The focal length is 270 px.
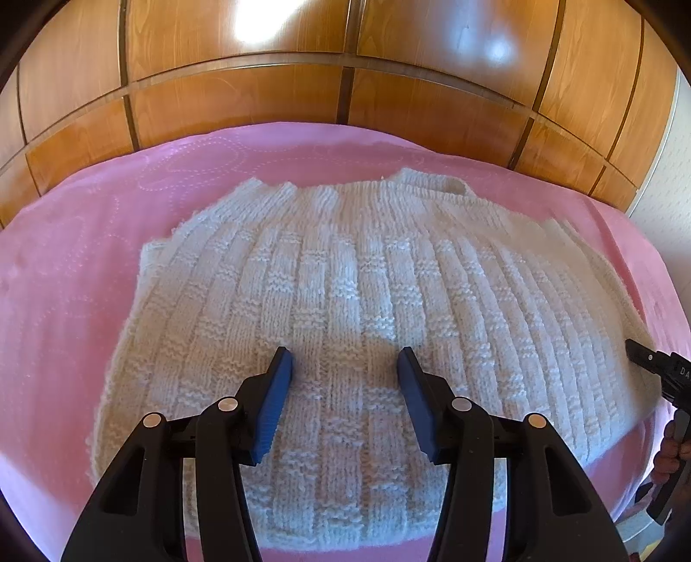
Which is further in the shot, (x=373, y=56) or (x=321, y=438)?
(x=373, y=56)

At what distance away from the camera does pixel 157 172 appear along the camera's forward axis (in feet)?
0.844

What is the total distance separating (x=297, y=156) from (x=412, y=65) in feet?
0.811

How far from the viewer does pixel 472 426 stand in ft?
0.219

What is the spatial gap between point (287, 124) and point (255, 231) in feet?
0.865

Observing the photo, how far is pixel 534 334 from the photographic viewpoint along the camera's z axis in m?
0.136

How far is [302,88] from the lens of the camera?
321 millimetres

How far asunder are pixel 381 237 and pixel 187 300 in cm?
13.5

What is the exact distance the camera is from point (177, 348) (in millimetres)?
121

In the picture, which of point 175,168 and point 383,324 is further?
point 175,168

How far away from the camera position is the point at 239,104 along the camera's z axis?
321mm

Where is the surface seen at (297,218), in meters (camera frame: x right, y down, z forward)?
(-0.035, -0.048, 0.193)

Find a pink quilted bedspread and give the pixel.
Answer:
[65,268]

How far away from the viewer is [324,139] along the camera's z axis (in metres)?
0.339

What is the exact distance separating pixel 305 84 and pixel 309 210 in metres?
0.271

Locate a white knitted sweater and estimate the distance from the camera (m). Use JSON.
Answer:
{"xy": [346, 281], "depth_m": 0.157}

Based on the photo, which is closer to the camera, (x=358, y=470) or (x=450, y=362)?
(x=358, y=470)

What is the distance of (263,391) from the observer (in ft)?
0.284

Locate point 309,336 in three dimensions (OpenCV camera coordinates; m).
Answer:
(-0.018, 0.028, 0.134)
